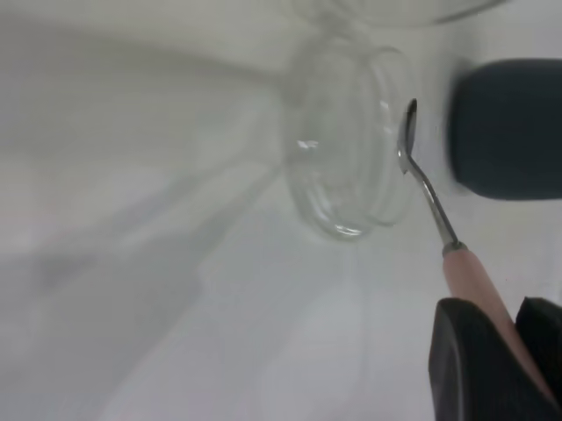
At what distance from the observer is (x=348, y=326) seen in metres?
0.272

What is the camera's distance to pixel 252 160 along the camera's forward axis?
0.654ft

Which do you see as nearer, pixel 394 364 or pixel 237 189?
pixel 237 189

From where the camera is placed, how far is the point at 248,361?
0.206 metres

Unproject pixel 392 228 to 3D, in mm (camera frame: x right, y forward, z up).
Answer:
(60, 307, -7)

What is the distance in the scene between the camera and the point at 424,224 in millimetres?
346

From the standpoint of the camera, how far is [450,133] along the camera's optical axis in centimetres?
35.4

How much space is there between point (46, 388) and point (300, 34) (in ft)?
0.516

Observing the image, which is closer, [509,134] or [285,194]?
[285,194]

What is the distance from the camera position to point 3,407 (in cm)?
12.9

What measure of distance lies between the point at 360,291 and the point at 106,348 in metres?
0.155

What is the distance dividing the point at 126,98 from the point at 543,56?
1.913 ft

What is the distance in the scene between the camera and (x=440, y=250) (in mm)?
372

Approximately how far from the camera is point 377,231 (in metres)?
0.291

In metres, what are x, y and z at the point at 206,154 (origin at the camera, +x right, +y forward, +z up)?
(-0.027, 0.180, 0.021)

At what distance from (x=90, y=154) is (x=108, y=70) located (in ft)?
0.078

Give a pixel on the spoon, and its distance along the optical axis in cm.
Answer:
[434,205], 35.6 cm

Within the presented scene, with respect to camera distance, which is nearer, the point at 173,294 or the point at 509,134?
the point at 173,294
